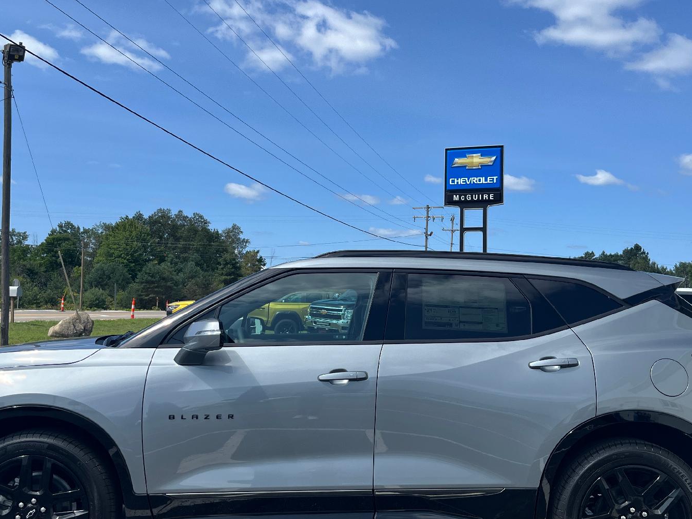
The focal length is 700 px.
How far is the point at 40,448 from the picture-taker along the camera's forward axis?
351cm

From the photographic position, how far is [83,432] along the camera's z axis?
11.8ft

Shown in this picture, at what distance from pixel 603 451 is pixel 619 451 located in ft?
0.26

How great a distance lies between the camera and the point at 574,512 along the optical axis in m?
3.58

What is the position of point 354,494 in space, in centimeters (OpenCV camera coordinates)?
(4, 119, 351)

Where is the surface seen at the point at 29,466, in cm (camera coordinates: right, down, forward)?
(-161, 106, 352)

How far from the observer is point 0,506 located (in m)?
3.53

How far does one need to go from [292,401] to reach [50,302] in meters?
76.2

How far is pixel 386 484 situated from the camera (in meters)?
3.50

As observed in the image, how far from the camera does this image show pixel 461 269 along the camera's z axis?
3894mm

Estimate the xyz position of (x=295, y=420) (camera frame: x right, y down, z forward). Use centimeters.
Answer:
(-25, 81, 350)

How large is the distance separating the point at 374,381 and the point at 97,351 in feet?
4.91

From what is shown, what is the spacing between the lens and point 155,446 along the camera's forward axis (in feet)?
11.5

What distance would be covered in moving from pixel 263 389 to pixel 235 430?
0.81 ft

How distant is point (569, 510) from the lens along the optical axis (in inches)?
141

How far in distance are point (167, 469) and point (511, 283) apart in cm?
207

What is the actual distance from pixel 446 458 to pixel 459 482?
0.14 metres

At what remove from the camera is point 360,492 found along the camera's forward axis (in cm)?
350
